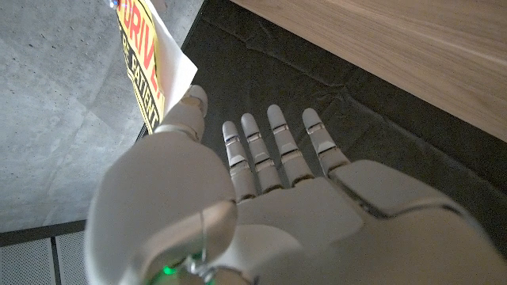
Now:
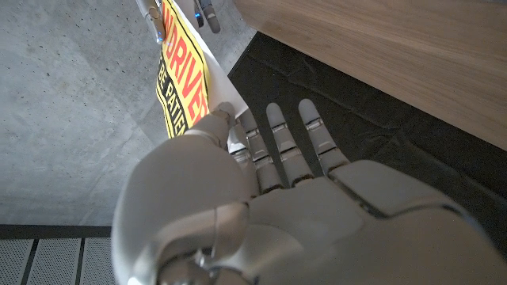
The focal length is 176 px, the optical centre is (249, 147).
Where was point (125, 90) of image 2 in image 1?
[62, 70]
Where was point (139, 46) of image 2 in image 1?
[66, 13]
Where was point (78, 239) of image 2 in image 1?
[47, 239]
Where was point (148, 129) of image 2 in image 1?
[102, 112]
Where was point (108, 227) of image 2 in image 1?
[81, 222]
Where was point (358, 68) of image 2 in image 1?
[307, 30]
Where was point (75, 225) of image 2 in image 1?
[39, 226]
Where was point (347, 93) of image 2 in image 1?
[300, 55]
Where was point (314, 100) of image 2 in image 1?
[272, 66]
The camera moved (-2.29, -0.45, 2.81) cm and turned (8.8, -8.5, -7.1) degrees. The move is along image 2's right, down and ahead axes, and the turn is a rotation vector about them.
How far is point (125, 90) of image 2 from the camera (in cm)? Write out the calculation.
Same point in image 1: (62, 70)
Lens distortion: small, but non-square pixels can throw off triangulation
Depth ≈ 81.8 cm
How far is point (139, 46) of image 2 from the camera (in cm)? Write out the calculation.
Same point in image 1: (66, 13)
Lens distortion: small, but non-square pixels can throw off triangulation
Depth ≈ 75.4 cm
